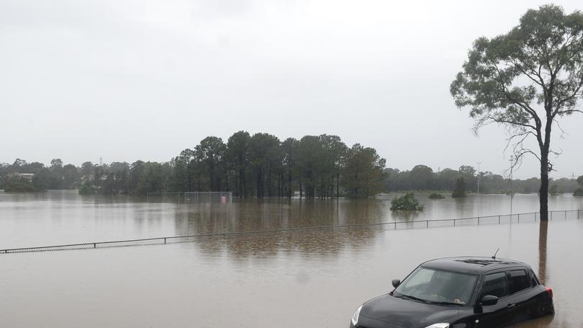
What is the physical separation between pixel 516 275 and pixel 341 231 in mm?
21170

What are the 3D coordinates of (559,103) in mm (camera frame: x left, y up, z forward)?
(-17284, 3896, 35390)

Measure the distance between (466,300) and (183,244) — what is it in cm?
1750

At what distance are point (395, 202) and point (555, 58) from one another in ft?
82.3

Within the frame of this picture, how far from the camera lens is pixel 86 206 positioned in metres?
69.4

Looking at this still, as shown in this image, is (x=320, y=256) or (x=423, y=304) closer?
(x=423, y=304)

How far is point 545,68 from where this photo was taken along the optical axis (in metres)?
34.9

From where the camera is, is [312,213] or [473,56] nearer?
[473,56]

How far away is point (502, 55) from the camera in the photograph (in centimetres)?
3473

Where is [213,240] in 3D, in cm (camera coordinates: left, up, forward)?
(363, -358, 2665)

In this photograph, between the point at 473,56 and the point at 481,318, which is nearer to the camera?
the point at 481,318

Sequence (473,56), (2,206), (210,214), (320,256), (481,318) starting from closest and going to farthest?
(481,318) → (320,256) → (473,56) → (210,214) → (2,206)

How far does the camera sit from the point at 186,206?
6641cm

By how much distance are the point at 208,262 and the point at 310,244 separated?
21.8 ft

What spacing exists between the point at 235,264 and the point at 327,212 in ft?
115

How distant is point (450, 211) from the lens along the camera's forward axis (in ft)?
190

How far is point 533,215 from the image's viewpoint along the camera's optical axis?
46826mm

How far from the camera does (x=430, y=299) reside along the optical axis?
9.92 meters

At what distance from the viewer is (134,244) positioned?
2558cm

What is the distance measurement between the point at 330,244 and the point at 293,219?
1700 cm

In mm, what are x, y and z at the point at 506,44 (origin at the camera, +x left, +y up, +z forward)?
(-13346, 7433, 34253)

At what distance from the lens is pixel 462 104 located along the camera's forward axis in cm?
3755

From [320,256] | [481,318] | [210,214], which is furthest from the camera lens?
[210,214]
